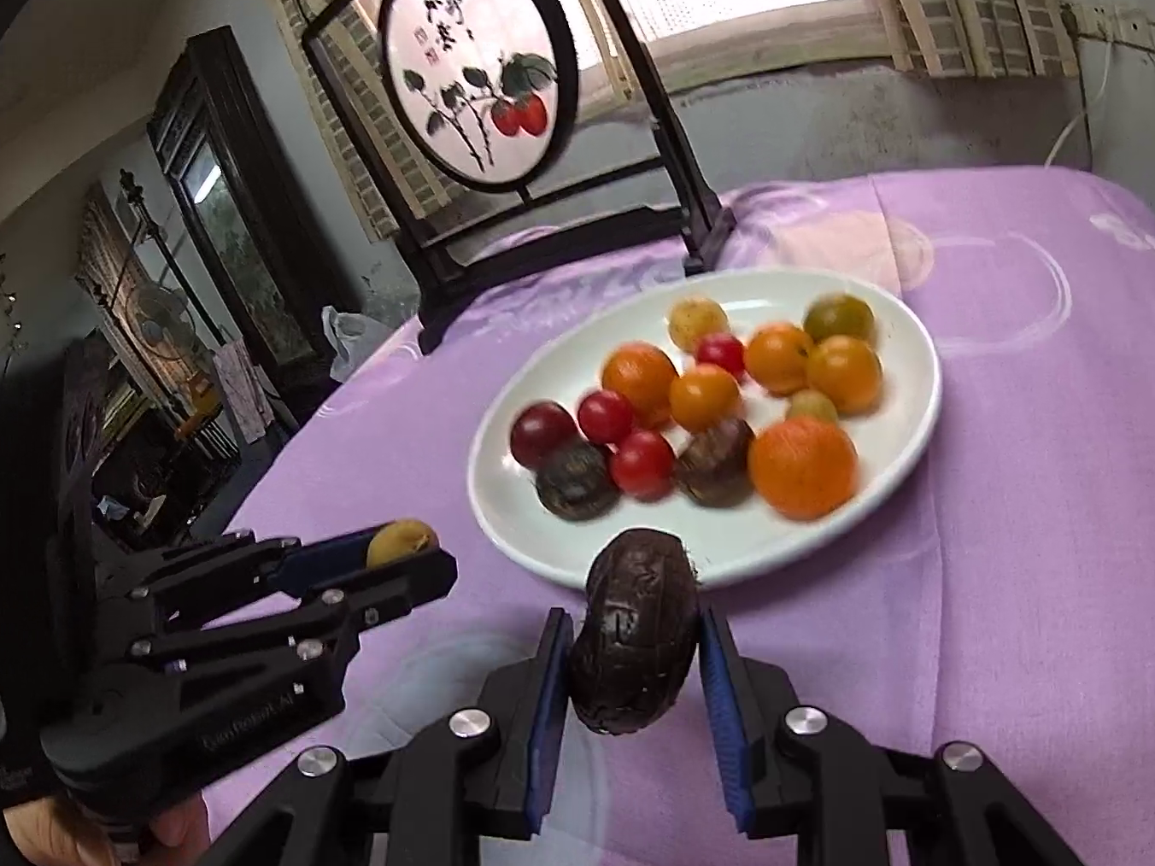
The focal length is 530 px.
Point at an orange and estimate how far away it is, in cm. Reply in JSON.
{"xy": [800, 462], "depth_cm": 19.2}
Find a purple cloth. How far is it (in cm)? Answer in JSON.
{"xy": [1057, 574], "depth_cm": 14.5}
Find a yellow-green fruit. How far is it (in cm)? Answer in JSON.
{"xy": [397, 539], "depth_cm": 16.5}
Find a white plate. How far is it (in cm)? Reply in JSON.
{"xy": [511, 516], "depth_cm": 26.1}
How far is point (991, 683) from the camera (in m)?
0.135
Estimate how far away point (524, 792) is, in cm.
6.6
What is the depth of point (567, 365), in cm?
35.1
